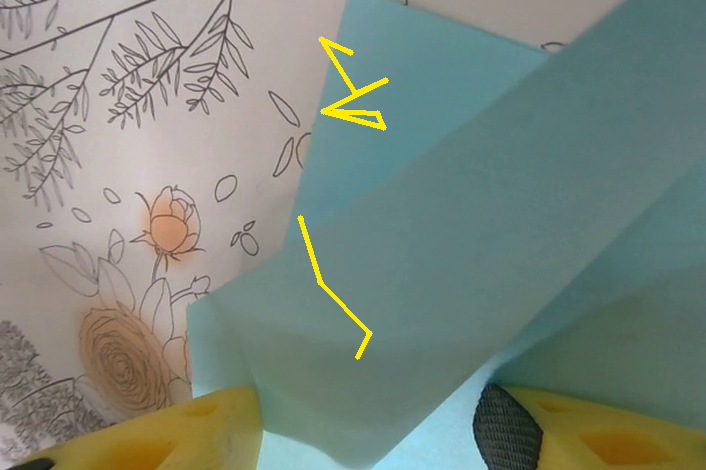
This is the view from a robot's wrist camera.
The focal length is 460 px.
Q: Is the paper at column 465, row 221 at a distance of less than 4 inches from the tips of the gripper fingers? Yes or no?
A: yes
